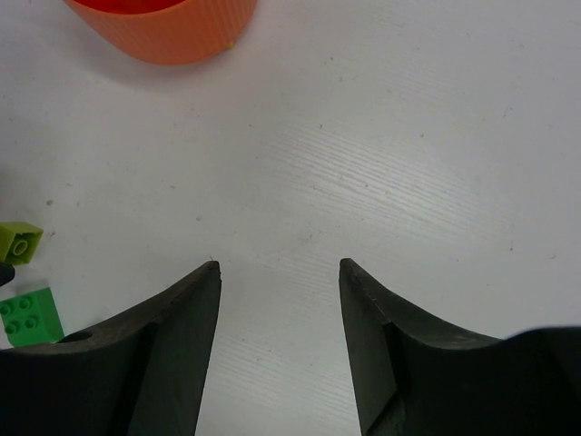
the point at (137, 283) camera depth (millimeters): 306
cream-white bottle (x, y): not visible
distance camera to the point at (231, 234) (millimeters): 306
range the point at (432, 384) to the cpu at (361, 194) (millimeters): no cpu visible
green brick position in the image: (29, 315)
depth reading for the dish at (163, 32) (millimeters): 231
can see the lime brick: YES
